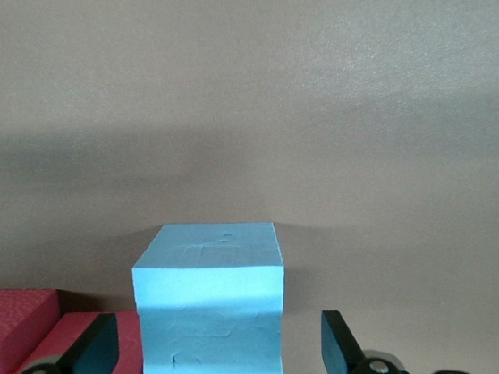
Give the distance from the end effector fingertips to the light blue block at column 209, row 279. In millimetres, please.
35
